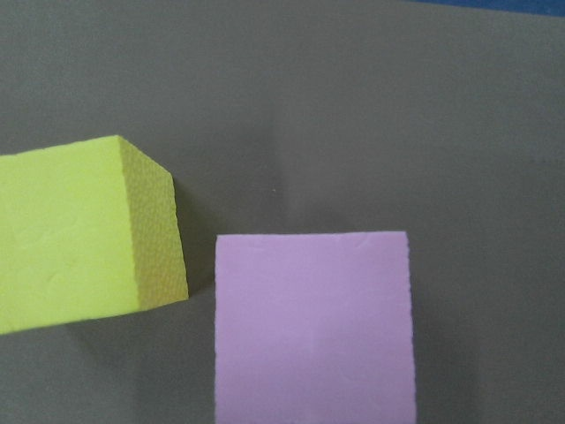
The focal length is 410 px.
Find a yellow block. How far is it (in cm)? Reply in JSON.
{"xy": [71, 235], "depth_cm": 13.7}
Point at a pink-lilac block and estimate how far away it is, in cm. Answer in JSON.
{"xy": [313, 326], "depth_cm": 13.1}
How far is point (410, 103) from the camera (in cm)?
20.3
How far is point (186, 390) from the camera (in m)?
0.187
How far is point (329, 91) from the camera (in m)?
0.204
